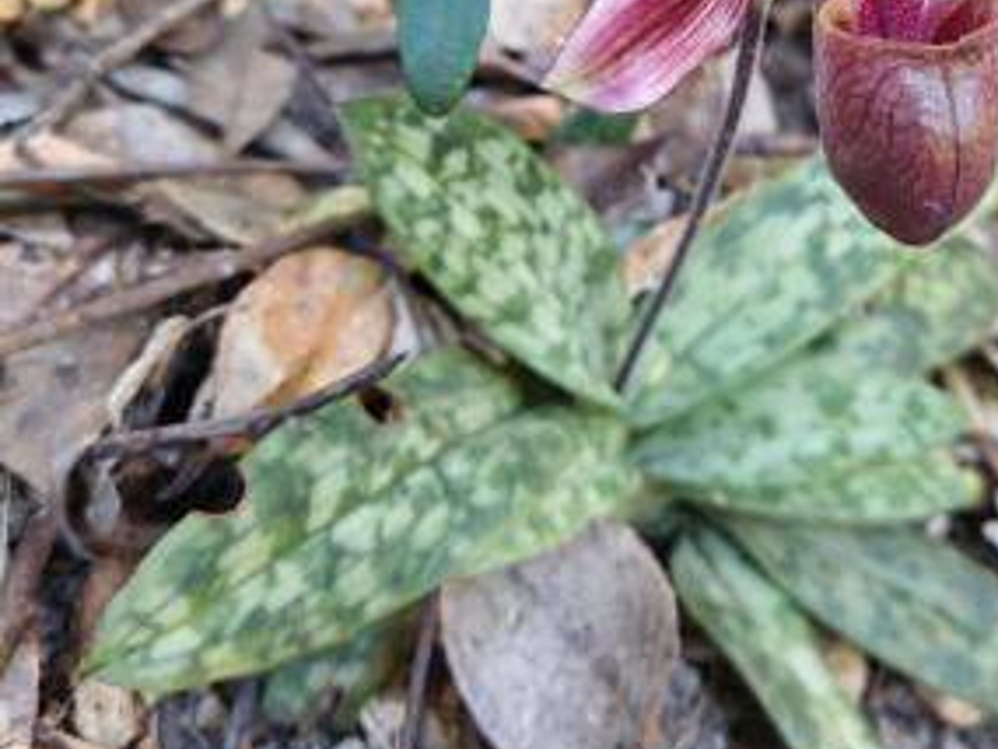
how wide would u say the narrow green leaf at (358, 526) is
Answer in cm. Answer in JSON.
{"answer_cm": 4}
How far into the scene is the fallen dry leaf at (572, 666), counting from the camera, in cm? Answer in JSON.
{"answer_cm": 51}
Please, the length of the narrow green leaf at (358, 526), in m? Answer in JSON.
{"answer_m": 0.11}
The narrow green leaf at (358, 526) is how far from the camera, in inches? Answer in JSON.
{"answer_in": 19}
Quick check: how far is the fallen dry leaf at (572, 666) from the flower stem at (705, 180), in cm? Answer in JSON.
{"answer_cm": 10}
